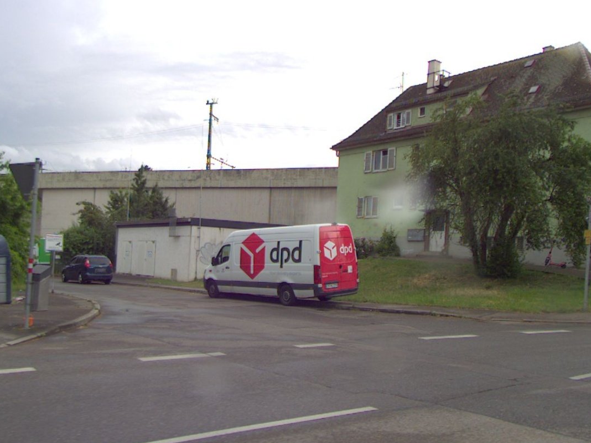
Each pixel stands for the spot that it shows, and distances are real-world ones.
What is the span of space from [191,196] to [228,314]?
43.4 m

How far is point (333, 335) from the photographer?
10469 millimetres

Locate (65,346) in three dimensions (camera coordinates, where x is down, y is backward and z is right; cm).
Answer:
(189, -813, -364)

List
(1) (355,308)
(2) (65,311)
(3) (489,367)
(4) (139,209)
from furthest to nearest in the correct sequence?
(4) (139,209), (1) (355,308), (2) (65,311), (3) (489,367)

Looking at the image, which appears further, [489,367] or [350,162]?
[350,162]

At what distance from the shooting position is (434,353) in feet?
29.6

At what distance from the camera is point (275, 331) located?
10.8 metres

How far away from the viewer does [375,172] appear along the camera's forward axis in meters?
36.9

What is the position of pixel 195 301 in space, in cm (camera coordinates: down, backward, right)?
(240, -1673, -314)

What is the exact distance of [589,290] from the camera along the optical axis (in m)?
20.0

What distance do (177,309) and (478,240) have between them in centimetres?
1516

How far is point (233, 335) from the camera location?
33.0ft

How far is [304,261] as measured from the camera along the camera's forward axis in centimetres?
1746

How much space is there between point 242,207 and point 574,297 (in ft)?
126

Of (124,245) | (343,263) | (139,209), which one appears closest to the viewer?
(343,263)

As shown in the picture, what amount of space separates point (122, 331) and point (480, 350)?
6.46 m

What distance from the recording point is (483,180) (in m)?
21.6

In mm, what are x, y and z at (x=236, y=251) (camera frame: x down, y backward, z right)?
(1069, -20124, -2243)

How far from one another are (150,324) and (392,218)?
26.1m

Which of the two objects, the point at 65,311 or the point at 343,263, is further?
the point at 343,263

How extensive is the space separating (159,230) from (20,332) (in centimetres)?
2488

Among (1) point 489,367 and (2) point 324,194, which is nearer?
(1) point 489,367

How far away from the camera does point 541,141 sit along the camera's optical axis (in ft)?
80.8
